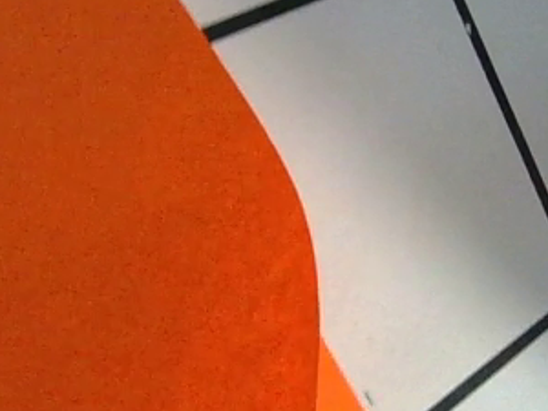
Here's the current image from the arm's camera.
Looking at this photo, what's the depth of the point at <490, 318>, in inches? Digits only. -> 7.1
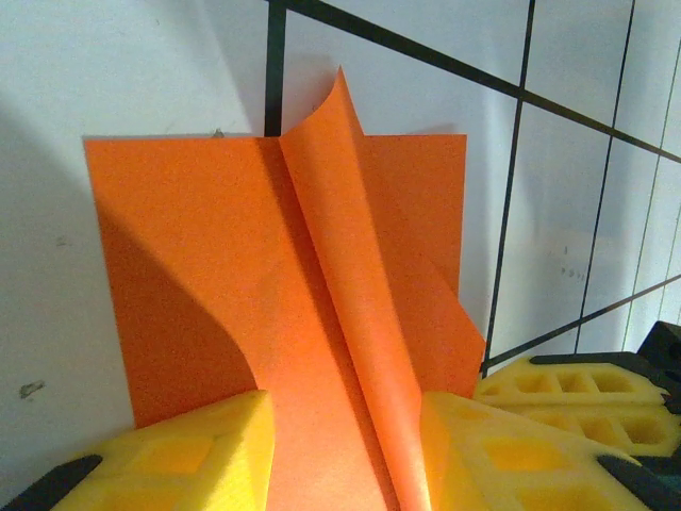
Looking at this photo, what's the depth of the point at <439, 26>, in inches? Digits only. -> 4.4
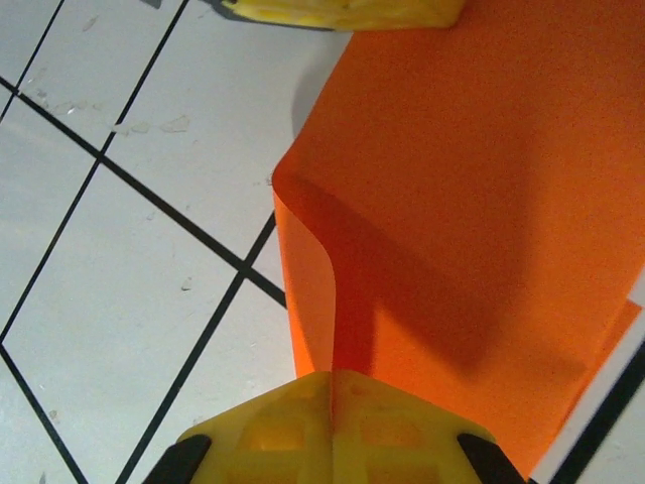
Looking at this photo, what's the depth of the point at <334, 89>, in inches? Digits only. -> 4.9
